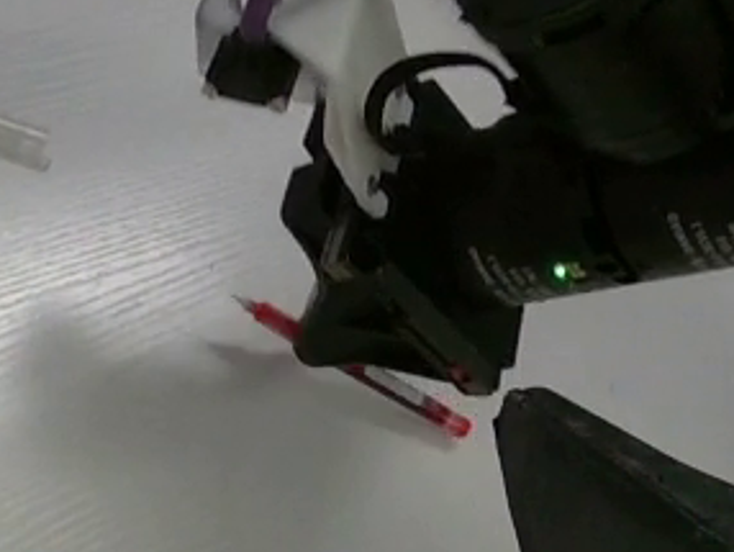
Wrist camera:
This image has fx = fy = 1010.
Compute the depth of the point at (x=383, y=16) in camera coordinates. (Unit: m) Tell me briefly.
Maybe 0.285 m.
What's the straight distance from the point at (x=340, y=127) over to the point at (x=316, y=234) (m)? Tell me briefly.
My estimate is 0.039 m.
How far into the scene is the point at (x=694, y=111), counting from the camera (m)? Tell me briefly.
Maybe 0.237 m.
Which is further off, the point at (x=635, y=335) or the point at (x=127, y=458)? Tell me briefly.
I think the point at (x=635, y=335).
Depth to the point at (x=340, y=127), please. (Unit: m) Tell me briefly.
It's about 0.276 m away.
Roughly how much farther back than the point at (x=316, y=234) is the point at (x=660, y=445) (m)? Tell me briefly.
I'd say 0.200 m.
